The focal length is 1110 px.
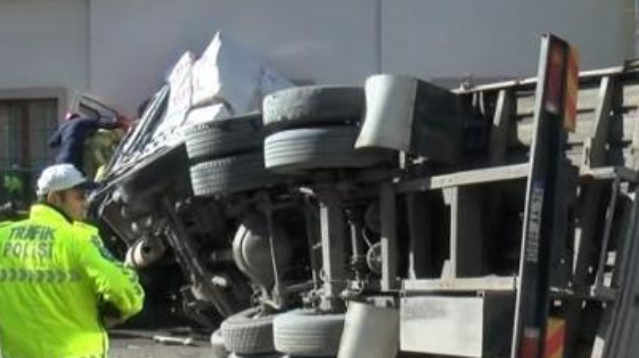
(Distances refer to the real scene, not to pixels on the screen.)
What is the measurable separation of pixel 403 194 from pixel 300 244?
166 centimetres

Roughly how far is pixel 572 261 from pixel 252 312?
3323 millimetres

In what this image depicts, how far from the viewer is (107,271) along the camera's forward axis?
4119 mm

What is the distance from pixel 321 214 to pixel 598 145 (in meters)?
2.26

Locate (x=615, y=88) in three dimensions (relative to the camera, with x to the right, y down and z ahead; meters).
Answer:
(1.61, -0.49, 6.04)

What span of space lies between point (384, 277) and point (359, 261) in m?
0.49

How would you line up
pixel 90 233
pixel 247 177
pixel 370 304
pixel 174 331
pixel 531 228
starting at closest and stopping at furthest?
pixel 90 233
pixel 531 228
pixel 370 304
pixel 247 177
pixel 174 331

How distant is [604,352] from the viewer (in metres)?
5.58

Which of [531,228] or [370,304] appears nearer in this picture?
[531,228]

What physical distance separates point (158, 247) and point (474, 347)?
4699mm

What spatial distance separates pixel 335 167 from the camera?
7068 millimetres

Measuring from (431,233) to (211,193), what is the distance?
6.44ft

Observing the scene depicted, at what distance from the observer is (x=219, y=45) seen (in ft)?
40.7

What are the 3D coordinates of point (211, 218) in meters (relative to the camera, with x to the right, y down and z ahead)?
(-0.90, 0.33, 9.32)

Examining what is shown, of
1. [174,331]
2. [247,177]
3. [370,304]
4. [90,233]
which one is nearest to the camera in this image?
[90,233]

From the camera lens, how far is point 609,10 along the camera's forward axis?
50.2ft

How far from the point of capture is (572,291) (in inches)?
228

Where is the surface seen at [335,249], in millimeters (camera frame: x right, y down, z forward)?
(108, 472, 7486)

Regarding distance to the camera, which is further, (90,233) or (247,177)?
(247,177)

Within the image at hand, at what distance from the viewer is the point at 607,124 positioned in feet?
19.7

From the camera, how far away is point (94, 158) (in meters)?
13.1

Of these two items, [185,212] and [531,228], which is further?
[185,212]

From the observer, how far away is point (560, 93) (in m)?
5.88
